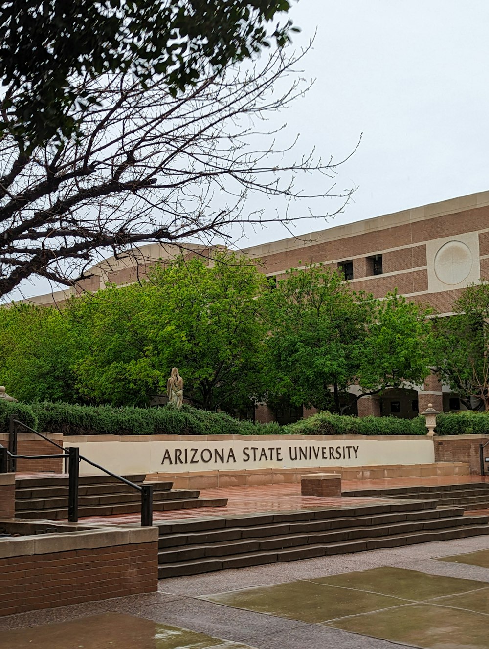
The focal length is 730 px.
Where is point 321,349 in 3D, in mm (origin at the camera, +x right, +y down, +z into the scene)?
(3412, 1094, 32156)

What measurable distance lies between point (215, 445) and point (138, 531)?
12334mm

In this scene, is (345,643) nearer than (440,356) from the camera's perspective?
Yes

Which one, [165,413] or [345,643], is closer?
[345,643]

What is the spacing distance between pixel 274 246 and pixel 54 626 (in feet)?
150

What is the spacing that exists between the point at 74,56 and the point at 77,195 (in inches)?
77.1

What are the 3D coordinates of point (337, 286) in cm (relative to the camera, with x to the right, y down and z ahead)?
(450, -184, 3522)

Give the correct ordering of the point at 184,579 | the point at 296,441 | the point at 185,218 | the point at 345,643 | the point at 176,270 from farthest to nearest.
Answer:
the point at 176,270, the point at 296,441, the point at 184,579, the point at 185,218, the point at 345,643

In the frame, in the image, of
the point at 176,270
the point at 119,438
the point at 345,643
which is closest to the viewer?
the point at 345,643

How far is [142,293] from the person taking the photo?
32.8m

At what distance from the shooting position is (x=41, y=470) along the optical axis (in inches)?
614

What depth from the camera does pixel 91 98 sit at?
6.55 metres

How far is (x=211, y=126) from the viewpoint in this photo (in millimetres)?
7539

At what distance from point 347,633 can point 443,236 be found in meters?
41.1

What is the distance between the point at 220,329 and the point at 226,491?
13136mm

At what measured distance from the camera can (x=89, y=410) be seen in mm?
19359

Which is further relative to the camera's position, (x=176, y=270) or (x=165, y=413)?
(x=176, y=270)

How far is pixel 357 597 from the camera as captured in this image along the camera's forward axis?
811 cm

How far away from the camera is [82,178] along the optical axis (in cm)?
776

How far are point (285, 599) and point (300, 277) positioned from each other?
27.5m

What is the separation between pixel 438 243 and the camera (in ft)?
149

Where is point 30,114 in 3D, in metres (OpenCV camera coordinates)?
(-1.74, -1.71, 5.88)

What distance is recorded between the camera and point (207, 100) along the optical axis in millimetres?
7441
